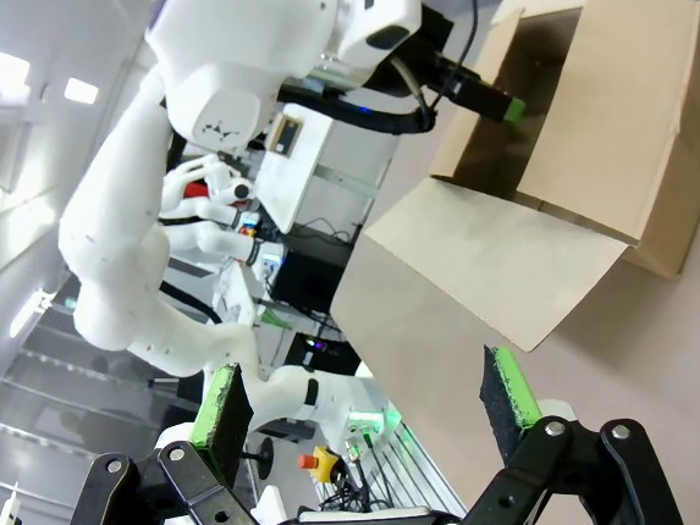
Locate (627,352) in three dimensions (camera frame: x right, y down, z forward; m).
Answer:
(0.277, 0.089, 0.382)

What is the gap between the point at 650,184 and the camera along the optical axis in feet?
0.97

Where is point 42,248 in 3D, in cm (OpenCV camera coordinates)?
(-290.1, -13.4, 352.8)

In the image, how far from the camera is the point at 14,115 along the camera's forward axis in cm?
223.2

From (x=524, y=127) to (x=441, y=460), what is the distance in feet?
1.62

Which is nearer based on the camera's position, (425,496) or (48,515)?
(425,496)

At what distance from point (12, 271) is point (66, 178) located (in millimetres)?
1139

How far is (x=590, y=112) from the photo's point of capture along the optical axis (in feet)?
1.12

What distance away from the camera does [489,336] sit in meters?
0.57

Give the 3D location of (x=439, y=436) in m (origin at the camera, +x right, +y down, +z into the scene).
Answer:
(0.126, 0.245, 0.590)

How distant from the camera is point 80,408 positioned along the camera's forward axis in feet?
10.54

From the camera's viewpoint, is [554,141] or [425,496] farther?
[425,496]

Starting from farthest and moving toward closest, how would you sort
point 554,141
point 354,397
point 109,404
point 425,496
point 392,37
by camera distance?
point 109,404, point 354,397, point 425,496, point 554,141, point 392,37

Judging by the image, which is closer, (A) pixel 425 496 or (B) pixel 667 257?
(B) pixel 667 257

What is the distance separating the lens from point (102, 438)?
312.6cm

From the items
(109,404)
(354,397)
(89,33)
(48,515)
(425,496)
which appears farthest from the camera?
(109,404)

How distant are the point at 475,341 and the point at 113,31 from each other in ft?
14.02

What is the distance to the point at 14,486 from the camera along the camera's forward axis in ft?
7.62

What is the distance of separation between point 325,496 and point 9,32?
8.930 ft

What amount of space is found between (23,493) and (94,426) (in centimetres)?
92.6

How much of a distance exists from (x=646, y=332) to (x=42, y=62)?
340.3cm

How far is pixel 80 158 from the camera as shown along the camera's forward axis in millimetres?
3898

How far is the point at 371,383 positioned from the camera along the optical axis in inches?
37.14
